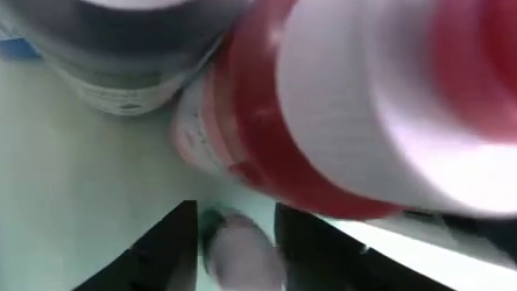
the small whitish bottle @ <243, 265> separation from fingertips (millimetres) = 16
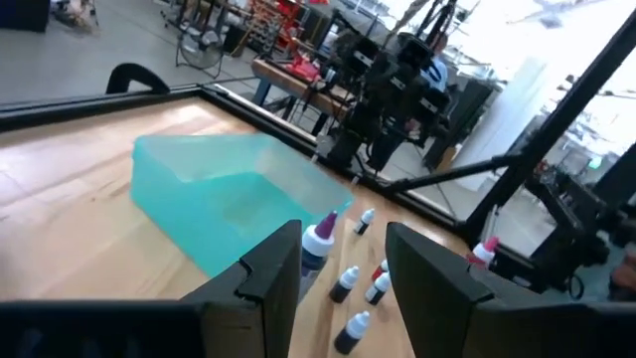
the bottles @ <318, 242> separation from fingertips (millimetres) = 168
